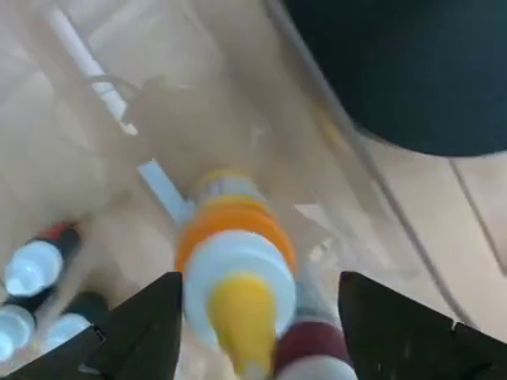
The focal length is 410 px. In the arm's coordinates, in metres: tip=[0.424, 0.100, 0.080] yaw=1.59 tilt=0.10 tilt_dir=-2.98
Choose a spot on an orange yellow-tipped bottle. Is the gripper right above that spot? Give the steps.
Orange yellow-tipped bottle: at (235, 279)
Going straight down, the gripper lands at: (270, 296)
Gap right in the picture ≈ -0.009 m
Gap up in the picture ≈ 0.009 m
Picture right, in the arm's axes = (cos(yaw), sin(yaw)) = (cos(1.59), sin(1.59)) = (-0.019, 1.000)
Picture up, in the arm's axes = (-sin(yaw), cos(yaw)) = (-1.000, -0.019)
Move = gap right · picture right + gap up · picture up = -0.009 · (-0.019, 1.000) + 0.009 · (-1.000, -0.019) = (-0.009, -0.009) m
New position = tip + move = (0.424, 0.100) + (-0.009, -0.009) = (0.415, 0.091) m
Distance to move = √((-0.009)² + (-0.009)²) = 0.013 m
Lined up (within 0.02 m)? 0.013 < 0.02, so yes
